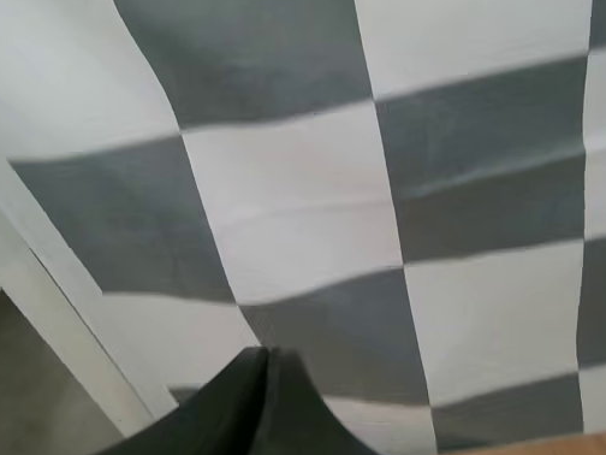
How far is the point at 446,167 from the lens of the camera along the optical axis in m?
0.375

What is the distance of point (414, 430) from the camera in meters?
0.498

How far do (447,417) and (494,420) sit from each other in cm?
5.1

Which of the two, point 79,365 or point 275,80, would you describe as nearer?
point 275,80

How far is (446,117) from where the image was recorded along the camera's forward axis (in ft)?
1.174

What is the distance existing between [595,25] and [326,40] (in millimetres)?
189

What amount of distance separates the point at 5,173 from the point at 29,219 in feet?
0.154

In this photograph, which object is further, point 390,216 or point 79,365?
point 79,365

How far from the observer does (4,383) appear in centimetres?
183.5

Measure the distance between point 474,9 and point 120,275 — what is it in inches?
14.89

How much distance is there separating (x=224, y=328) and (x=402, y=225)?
0.206 m

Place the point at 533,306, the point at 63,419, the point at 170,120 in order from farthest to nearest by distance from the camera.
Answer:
the point at 63,419 → the point at 533,306 → the point at 170,120

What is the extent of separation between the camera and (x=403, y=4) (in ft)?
1.065

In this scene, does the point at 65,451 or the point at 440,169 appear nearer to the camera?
the point at 440,169

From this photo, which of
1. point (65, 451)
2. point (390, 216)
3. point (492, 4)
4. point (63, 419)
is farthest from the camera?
point (63, 419)

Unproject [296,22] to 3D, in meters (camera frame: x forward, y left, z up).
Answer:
(0.332, 0.004, 0.143)

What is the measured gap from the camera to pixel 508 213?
39.1 cm

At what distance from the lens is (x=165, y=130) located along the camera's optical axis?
0.373m

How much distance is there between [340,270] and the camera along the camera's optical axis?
42.4cm

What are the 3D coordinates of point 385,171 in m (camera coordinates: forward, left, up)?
(0.377, -0.067, 0.045)

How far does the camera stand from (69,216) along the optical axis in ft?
1.382

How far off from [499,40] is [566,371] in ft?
1.101

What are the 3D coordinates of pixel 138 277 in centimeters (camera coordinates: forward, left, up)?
(45.4, 15.7, -4.8)
